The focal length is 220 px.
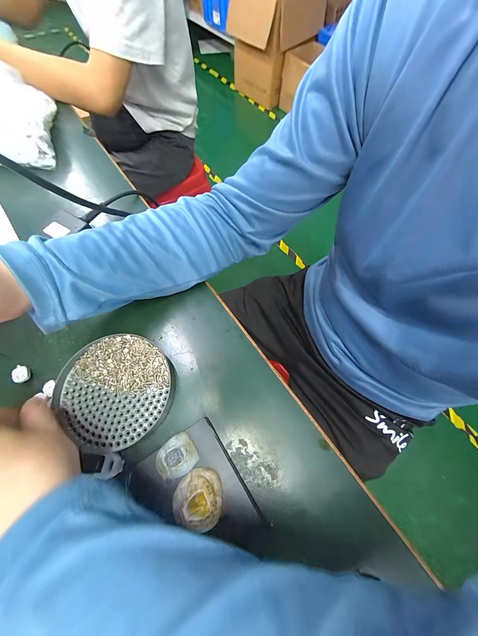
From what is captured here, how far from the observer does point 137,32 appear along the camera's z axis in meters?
0.44

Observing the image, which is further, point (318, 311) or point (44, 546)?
point (318, 311)

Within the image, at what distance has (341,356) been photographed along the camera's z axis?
360mm

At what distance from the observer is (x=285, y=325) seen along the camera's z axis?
468 mm

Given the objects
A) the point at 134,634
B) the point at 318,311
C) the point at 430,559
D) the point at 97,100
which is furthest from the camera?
the point at 430,559

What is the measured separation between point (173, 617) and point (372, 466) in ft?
1.29

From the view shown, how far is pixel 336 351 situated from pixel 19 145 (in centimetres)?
62.0

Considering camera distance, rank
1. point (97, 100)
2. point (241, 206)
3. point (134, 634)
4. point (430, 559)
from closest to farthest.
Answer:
point (134, 634) < point (241, 206) < point (97, 100) < point (430, 559)

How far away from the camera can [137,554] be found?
115 millimetres

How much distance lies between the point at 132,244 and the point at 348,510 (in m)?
0.42

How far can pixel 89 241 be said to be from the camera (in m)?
0.20

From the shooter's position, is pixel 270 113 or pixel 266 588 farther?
pixel 270 113

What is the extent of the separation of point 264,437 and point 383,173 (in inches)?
10.80

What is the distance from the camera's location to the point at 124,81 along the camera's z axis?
1.564 ft

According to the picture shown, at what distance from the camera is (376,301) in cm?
28.5

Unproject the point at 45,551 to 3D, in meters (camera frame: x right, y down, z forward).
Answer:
(-0.094, 0.113, 0.107)

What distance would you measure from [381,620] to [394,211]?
0.28m

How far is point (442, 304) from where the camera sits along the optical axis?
0.21 metres

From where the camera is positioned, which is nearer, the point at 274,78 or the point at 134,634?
the point at 134,634

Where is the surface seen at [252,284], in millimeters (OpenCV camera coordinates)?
(31, -80, 519)

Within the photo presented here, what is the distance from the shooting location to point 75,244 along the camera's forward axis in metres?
0.19

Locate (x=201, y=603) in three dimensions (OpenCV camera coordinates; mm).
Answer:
(-17, 133, 102)

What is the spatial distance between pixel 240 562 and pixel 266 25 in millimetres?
2714
